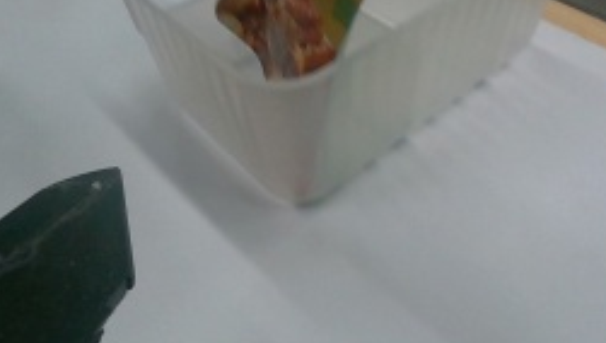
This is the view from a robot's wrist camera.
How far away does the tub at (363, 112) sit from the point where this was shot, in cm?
The tub at (363, 112) sits about 24.0 centimeters away.
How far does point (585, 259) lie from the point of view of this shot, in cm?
I'd say 24.0 centimeters.
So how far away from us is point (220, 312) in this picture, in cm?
The camera is 23.8 centimeters from point (220, 312).
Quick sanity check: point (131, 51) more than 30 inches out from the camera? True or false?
False.
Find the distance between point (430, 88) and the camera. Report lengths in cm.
The depth is 27.4 centimeters.
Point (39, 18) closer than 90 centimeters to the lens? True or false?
True.
